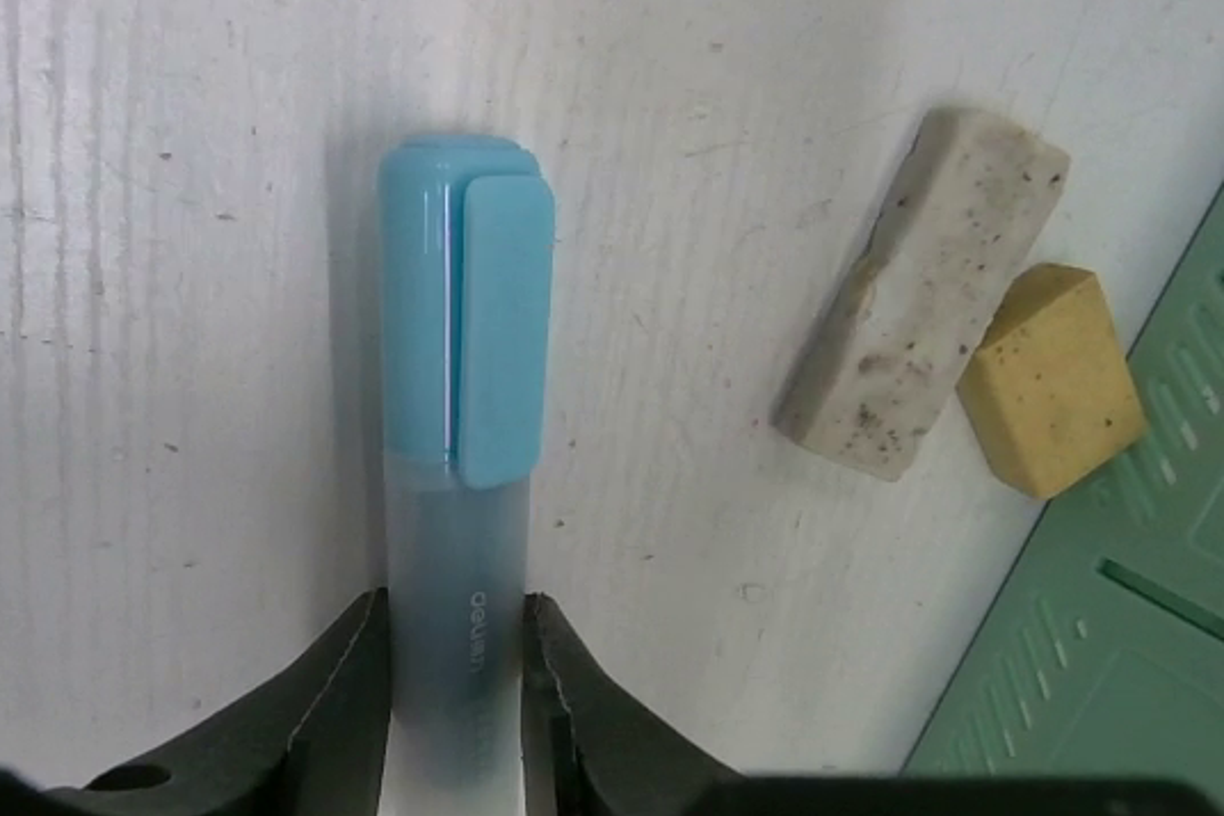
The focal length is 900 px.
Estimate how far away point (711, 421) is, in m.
0.15
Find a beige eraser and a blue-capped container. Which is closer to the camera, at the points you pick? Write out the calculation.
Beige eraser: at (973, 197), depth ~ 12.9 cm
Blue-capped container: at (464, 197), depth ~ 10.8 cm
Depths: 10.8 < 12.9
Closer: blue-capped container
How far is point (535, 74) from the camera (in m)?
0.12
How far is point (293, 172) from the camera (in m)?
0.12
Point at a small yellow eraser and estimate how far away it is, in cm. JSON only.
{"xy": [1049, 396], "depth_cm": 14.2}
